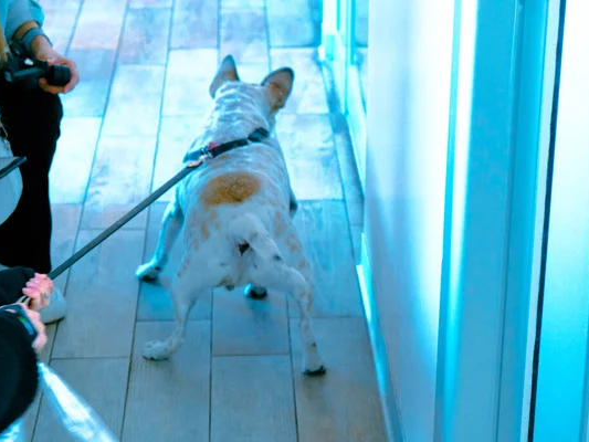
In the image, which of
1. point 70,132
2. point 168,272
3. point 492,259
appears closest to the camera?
point 492,259

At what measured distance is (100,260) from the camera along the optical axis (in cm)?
291

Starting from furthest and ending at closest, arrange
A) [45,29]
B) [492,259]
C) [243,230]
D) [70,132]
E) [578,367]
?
[45,29] > [70,132] > [243,230] > [492,259] > [578,367]

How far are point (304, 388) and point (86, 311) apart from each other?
707 millimetres

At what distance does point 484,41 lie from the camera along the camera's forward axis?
128 centimetres

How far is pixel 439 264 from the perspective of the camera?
157 cm

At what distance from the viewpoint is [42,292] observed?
1489 mm

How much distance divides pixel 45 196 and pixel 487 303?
1.47 metres

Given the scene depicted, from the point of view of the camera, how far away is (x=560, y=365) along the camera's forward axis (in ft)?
3.95

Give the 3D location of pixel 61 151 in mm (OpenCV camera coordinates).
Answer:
(-878, -260, 3579)

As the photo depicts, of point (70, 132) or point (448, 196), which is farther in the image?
point (70, 132)

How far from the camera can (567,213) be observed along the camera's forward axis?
115 centimetres

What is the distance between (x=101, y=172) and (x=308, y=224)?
842 mm

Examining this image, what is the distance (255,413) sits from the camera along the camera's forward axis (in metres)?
2.26

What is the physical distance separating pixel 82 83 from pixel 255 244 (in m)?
2.33

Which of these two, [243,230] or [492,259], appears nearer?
[492,259]

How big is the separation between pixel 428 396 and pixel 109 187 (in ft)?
6.20

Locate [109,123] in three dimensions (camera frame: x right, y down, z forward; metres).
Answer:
(-0.74, -0.39, 3.83)

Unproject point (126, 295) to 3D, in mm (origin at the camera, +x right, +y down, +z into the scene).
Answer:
(-483, 215, 2733)

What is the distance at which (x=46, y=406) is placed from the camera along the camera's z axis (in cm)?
227

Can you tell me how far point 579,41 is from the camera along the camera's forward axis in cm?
109

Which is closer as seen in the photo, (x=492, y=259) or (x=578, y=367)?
(x=578, y=367)

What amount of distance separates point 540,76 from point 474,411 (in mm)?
574
